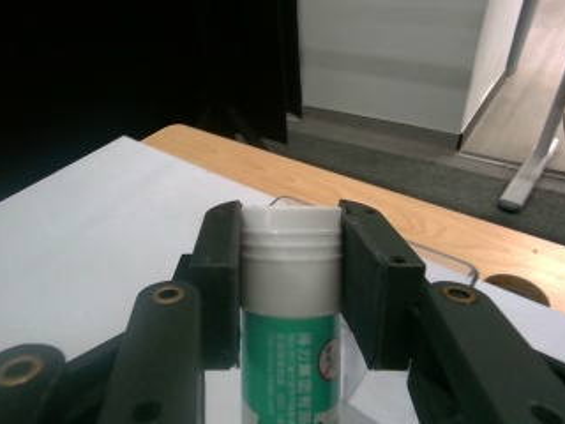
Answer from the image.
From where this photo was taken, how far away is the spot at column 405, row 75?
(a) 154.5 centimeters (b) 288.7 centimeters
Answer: a
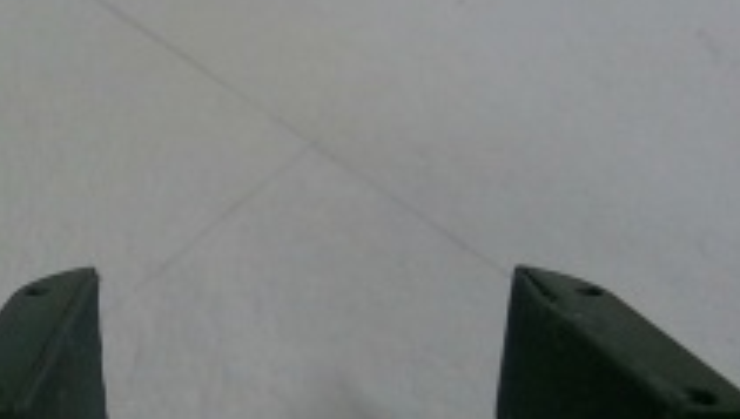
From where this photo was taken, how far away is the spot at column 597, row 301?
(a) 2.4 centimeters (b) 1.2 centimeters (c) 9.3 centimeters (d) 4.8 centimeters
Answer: c
